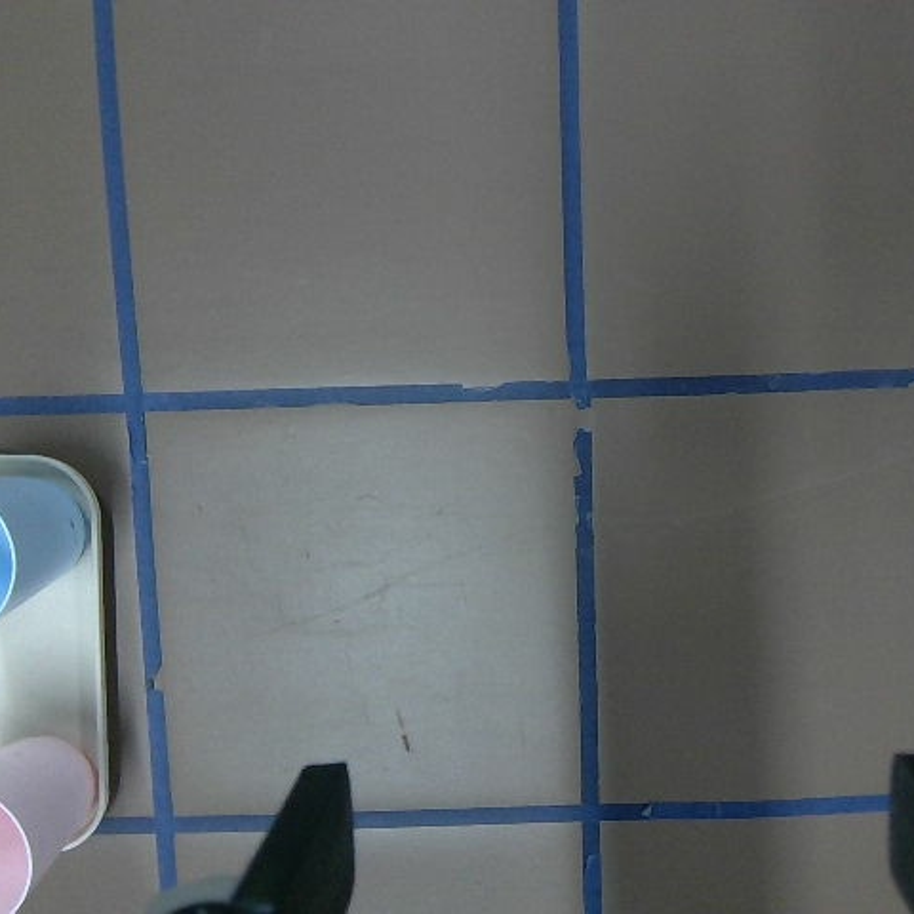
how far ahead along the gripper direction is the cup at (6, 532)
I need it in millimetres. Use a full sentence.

The forward offset of the cup at (6, 532) from the gripper's fingertips along the gripper's axis is 236 mm.

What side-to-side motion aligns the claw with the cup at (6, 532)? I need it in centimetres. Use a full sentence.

I need to move sideways to line up with the cup at (6, 532), and the move is 26 cm to the left.

